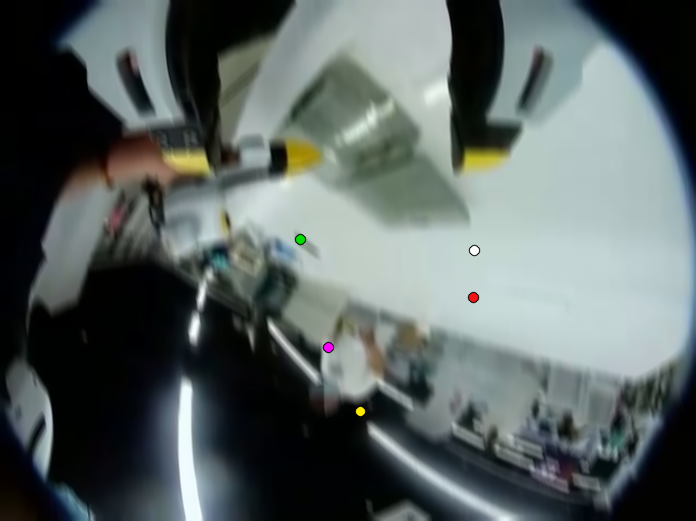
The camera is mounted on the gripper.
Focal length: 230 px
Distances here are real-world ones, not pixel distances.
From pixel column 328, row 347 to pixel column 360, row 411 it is 3.79 m.
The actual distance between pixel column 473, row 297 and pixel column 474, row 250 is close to 0.24 m.
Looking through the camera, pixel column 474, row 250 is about 0.35 m away.
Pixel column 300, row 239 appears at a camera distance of 0.86 m.
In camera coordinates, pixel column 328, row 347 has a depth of 1.78 m.
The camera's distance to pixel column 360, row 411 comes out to 4.47 m.
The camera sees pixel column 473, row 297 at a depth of 0.52 m.
